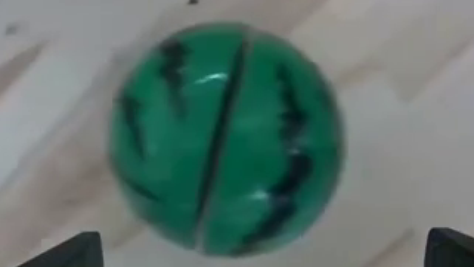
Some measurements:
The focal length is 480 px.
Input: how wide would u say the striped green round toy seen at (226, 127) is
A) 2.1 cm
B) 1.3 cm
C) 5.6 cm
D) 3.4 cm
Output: C
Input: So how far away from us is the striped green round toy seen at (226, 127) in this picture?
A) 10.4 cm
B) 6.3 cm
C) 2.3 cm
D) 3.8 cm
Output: A
